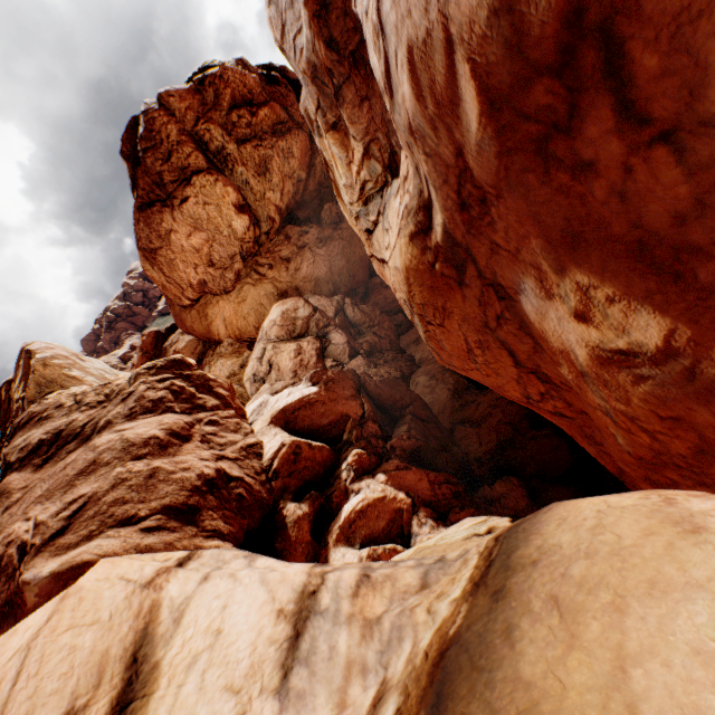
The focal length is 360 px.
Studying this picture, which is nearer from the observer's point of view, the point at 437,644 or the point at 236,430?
the point at 437,644

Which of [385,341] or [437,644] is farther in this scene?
[385,341]

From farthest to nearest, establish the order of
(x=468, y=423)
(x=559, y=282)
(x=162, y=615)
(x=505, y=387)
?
(x=468, y=423), (x=505, y=387), (x=559, y=282), (x=162, y=615)

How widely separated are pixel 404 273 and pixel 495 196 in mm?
4568

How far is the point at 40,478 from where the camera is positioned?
53.9 feet

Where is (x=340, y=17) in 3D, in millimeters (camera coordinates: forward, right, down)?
(9023, -437, -8586)

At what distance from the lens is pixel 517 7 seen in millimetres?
3512

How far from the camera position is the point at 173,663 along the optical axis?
2988mm

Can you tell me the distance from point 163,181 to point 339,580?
120 ft

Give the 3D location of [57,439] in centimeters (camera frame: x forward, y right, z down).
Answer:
(1819, -1526, 418)

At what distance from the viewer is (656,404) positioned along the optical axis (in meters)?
5.50

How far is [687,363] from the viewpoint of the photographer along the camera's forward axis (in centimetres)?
459

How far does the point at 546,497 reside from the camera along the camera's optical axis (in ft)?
62.9

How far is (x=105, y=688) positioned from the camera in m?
2.96

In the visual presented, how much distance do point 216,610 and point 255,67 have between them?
39.7m

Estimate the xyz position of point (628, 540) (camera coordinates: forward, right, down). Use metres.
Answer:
(2.21, 1.67, 1.13)

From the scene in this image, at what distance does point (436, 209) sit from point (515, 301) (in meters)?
2.89

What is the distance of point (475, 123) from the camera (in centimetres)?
515

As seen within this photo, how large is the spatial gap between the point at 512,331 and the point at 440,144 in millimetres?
4301

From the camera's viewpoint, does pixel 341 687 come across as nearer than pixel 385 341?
Yes

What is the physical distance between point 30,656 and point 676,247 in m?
7.66

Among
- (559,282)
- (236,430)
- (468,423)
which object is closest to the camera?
(559,282)

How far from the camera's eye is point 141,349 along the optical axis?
45375mm
